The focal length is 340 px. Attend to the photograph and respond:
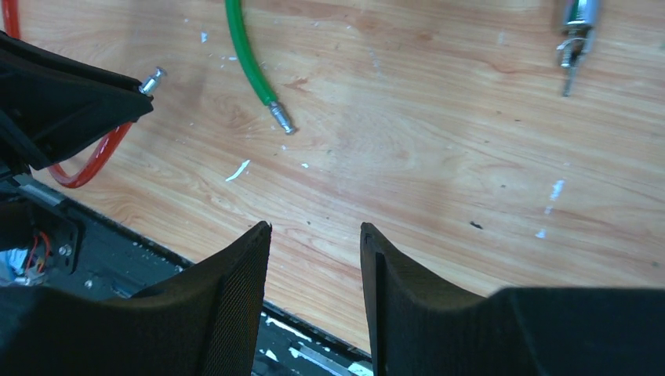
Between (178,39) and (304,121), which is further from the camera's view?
(178,39)

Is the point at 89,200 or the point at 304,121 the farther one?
the point at 89,200

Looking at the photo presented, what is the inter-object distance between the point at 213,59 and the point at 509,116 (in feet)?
0.869

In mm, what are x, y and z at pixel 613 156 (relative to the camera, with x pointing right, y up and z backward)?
(184, 19, -215)

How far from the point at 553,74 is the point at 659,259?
13.5cm

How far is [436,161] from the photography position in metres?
0.256

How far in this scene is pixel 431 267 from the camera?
0.263m

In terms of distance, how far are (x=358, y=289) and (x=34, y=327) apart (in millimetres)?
271

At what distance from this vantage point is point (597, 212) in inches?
8.69

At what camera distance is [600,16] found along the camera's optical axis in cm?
21.3

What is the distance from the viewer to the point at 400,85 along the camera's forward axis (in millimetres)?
262

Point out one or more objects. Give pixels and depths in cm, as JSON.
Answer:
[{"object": "dangling key", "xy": [575, 32], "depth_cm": 20.6}]

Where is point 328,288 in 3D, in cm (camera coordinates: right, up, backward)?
(-0.1, -9.1, -29.8)

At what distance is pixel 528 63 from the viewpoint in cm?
22.9

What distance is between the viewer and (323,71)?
0.284m

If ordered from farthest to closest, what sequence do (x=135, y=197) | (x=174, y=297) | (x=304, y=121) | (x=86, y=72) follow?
(x=135, y=197) > (x=304, y=121) > (x=86, y=72) > (x=174, y=297)

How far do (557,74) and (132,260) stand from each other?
443mm

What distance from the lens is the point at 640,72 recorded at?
0.681 ft
